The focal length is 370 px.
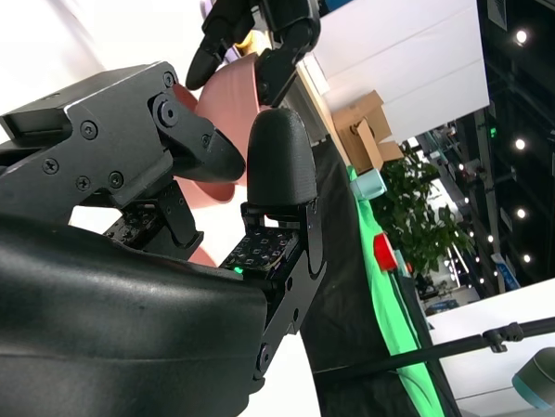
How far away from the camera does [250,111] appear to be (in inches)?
11.52

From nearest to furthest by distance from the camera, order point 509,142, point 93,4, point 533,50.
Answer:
point 93,4, point 533,50, point 509,142

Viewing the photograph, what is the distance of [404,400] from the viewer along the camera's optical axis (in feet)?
2.541

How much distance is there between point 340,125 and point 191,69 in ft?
6.514

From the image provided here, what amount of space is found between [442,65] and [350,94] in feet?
1.865

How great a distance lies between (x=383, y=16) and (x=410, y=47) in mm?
254

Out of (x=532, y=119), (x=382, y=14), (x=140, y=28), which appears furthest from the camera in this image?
(x=532, y=119)

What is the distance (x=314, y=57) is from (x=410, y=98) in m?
0.713

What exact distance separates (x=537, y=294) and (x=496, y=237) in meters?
3.690

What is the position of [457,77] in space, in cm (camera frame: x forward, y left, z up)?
(225.9, -111.3, 81.2)

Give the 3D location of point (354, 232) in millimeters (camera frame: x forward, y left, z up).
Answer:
(992, -209, -65)

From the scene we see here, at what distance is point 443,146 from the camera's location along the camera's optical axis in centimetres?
425.4

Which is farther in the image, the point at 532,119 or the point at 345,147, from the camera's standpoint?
the point at 532,119

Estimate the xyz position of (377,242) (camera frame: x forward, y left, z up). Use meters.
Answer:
(0.992, -0.269, -0.093)

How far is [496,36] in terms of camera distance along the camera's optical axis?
352.7cm

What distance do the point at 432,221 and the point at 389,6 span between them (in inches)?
90.39

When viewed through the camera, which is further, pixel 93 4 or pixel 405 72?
pixel 405 72

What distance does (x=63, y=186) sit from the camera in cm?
7.1

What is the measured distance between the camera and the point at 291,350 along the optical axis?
1.684 ft

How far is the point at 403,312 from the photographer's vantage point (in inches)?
39.67

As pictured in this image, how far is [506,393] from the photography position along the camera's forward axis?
200.2 centimetres

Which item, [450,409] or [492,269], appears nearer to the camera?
[450,409]

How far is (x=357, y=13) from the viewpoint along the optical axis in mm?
2025
